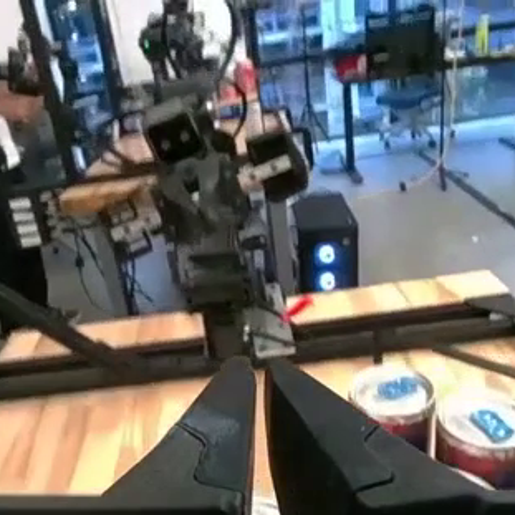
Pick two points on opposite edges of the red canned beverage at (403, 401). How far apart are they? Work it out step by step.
Physical span: about 5.2 cm
Edges: (358, 375), (429, 417)
Span in pixels = sqrt((429 - 358)^2 + (417 - 375)^2) = 82 px
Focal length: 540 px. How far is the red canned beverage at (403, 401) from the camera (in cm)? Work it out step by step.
Distance from the camera = focal length * physical span / span in pixels = 540 * 5.2 / 82 = 34.2 cm
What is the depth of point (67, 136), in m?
1.913
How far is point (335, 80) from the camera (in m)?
4.248
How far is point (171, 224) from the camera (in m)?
0.473
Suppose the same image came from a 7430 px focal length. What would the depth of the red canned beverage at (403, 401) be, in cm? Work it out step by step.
Distance from the camera = focal length * physical span / span in pixels = 7430 * 5.2 / 82 = 471.2 cm
